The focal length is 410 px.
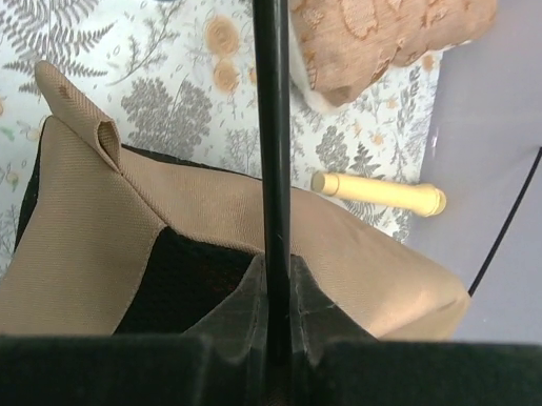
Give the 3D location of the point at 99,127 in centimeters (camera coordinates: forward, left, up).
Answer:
(14.2, 5.8, 2.5)

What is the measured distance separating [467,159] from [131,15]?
1.584ft

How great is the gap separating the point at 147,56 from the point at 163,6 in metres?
0.051

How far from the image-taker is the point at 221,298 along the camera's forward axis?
0.148 metres

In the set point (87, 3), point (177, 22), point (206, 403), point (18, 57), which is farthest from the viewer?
point (177, 22)

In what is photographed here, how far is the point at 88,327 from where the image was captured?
161 millimetres

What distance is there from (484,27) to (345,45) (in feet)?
0.918

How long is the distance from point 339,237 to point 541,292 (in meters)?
0.403

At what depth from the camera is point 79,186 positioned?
15.2 cm

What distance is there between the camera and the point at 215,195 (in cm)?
19.6

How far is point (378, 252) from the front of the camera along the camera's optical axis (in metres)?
0.256

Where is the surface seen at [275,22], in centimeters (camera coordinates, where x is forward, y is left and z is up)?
(7.8, -0.1, 3.4)

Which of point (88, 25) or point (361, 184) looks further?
point (361, 184)

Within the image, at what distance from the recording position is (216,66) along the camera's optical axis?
0.433 m

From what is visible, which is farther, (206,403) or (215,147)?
(215,147)

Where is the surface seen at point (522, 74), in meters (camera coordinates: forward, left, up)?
(0.553, -0.345, 0.177)

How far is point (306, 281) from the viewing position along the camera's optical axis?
0.374 ft

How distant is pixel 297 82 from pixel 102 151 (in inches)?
13.30

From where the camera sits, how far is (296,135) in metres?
0.498

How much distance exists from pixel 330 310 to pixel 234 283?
0.061 meters

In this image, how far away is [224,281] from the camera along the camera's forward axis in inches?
5.81

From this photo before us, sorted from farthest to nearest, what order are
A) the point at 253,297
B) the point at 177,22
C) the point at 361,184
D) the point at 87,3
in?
the point at 361,184 → the point at 177,22 → the point at 87,3 → the point at 253,297
